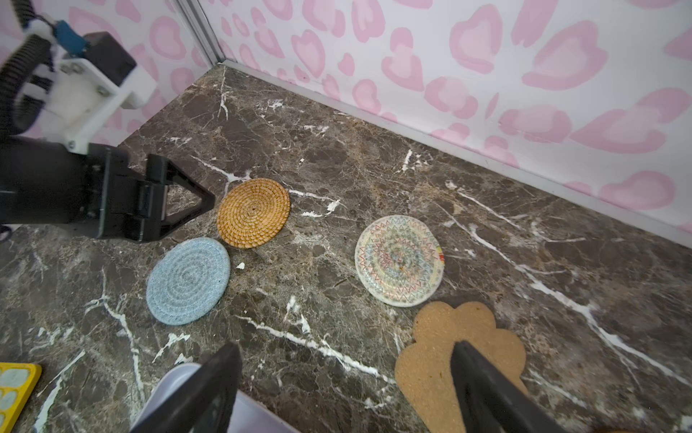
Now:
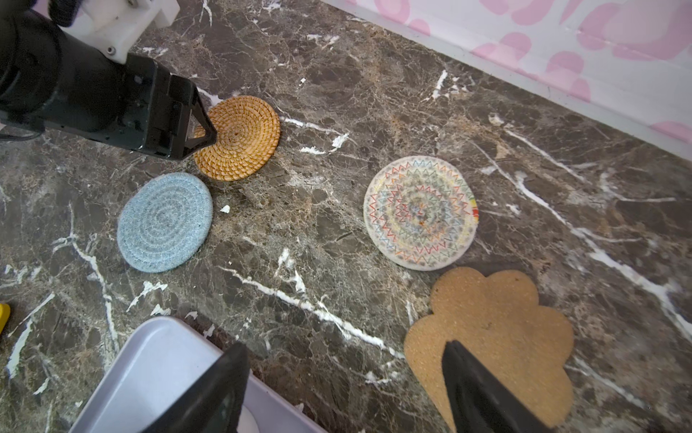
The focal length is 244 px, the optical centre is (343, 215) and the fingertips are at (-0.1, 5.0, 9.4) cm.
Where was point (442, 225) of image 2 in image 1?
[417, 269]
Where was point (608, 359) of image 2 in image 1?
[555, 368]
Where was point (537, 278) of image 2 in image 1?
[494, 307]
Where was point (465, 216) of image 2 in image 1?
[434, 261]
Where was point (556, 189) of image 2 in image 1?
[500, 236]
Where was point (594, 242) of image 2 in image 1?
[532, 275]
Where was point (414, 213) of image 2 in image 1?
[395, 260]
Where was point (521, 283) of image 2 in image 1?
[481, 312]
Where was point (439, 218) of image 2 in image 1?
[414, 263]
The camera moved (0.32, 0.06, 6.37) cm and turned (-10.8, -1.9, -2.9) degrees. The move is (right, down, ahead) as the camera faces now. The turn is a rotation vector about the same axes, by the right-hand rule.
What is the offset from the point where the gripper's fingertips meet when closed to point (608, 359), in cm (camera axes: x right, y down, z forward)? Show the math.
In image 1: (555, 368)
Lens distortion: small
With the camera's turn undone = (555, 368) rotated by (10.8, 1.9, 2.9) degrees = (542, 323)
Parallax in x = 542 - 608 = -66 px
Pixels from centre = 542 - 343 = 199 px
Depth = (focal length × move right - pixels from centre × move ahead) / parallax = (244 × 0.32 - 199 × 6.37) / (-66) = (78.08 - 1267.63) / (-66) = -1189.55 / (-66) = 18.0 cm
Right of the camera ≈ 19.7 cm
Down from the camera ≈ 9.9 cm
From the fingertips = (right, down, depth) - fingertips = (19.7, 9.9, 18.0) - (-0.1, 5.0, 9.4) = (19.8, 4.9, 8.6) cm
Would closing now pinch that exact spot? no
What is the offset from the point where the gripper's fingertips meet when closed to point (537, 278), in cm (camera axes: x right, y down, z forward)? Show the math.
In image 1: (494, 307)
Lens distortion: small
With the camera's turn undone = (494, 307) rotated by (10.8, 1.9, 2.9) degrees = (493, 266)
Parallax in x = 493 - 537 = -44 px
Pixels from centre = 493 - 343 = 150 px
Depth = (focal length × move right - pixels from centre × move ahead) / parallax = (244 × 0.32 - 150 × 6.37) / (-44) = (78.08 - 955.5) / (-44) = -877.42 / (-44) = 19.9 cm
Right of the camera ≈ 15.9 cm
Down from the camera ≈ 4.8 cm
From the fingertips = (right, down, depth) - fingertips = (15.9, 4.8, 19.9) - (-0.1, 5.0, 9.4) = (16.0, -0.2, 10.5) cm
Would closing now pinch that exact spot? no
